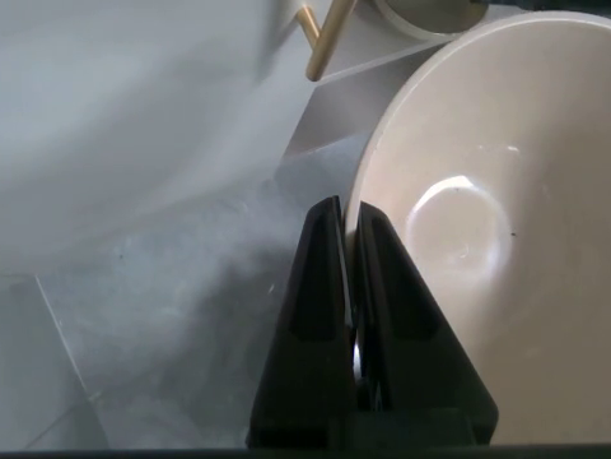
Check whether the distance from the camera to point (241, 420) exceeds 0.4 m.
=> Yes.
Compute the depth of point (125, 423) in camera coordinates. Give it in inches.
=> 29.0
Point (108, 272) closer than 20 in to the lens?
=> No.
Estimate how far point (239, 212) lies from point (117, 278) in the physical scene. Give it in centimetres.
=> 24.9
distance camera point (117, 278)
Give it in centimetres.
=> 74.2
